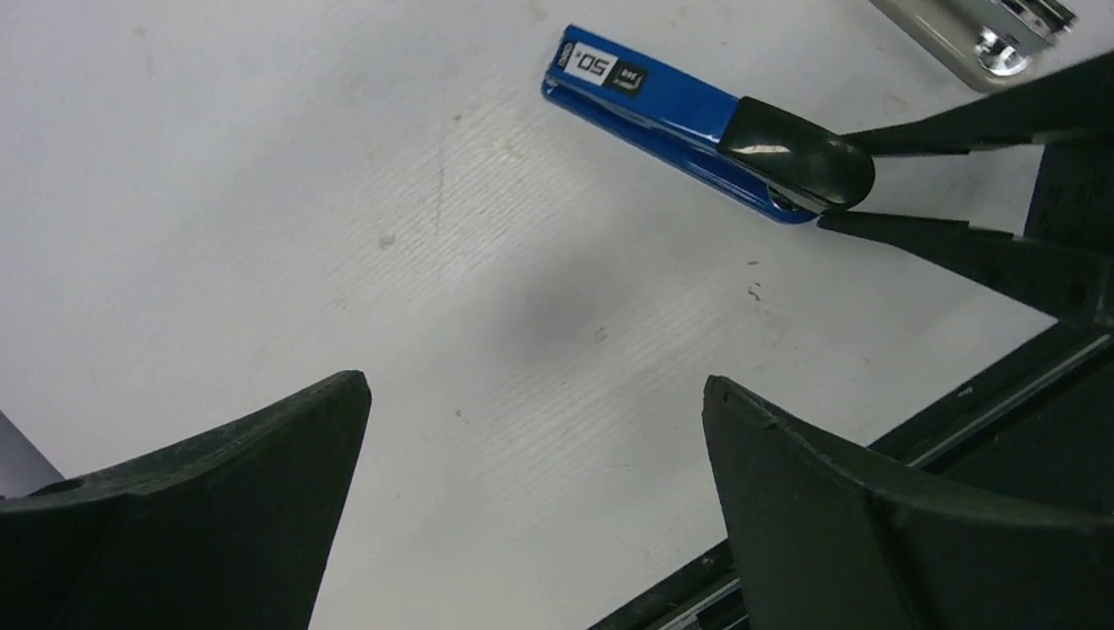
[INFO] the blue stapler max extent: 14.5 centimetres
